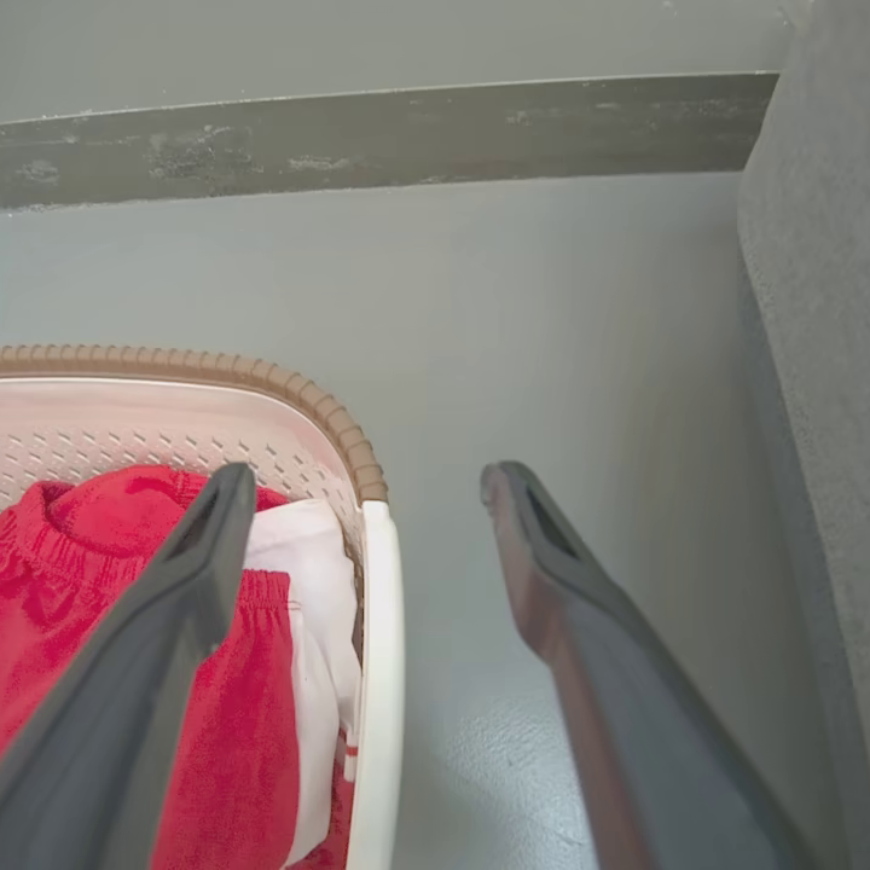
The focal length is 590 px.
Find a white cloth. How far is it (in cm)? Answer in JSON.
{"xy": [294, 535], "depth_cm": 26.3}
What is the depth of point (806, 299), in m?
0.206
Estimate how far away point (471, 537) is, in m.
0.310
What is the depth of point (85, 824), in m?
0.055
